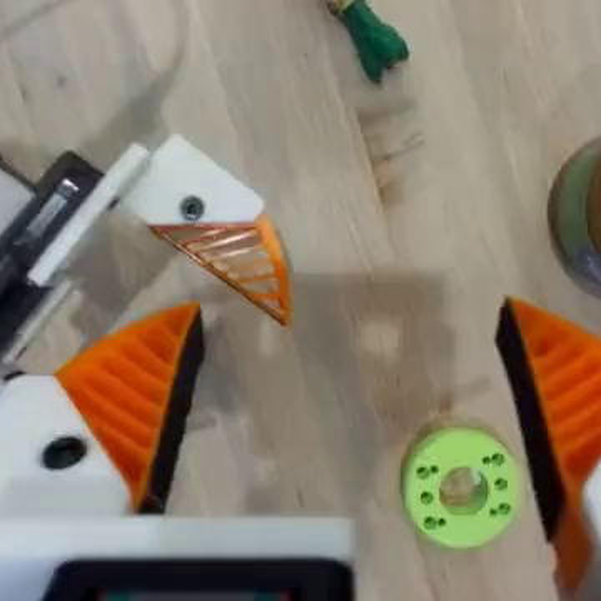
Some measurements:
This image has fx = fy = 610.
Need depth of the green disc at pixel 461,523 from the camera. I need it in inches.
That's 18.0 in.

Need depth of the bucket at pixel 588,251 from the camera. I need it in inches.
That's 16.4 in.

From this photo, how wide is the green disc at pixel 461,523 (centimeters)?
It's about 9.2 cm across.

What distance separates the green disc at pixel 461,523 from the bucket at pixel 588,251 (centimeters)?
Around 22.0 cm.

